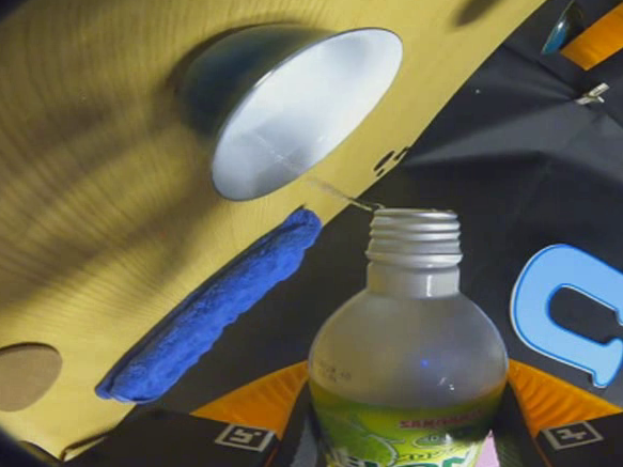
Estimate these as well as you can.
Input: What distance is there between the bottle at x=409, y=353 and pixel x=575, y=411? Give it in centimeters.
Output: 5.7 cm
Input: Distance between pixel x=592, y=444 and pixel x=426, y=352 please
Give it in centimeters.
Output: 5.6 cm
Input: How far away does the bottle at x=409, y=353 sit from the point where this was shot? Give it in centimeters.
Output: 8.3 cm
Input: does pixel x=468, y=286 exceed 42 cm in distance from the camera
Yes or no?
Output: Yes
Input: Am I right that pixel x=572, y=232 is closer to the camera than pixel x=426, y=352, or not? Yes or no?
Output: No
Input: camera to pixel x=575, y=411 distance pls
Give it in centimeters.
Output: 6.4 cm
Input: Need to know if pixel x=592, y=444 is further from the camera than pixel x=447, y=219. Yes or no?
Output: No
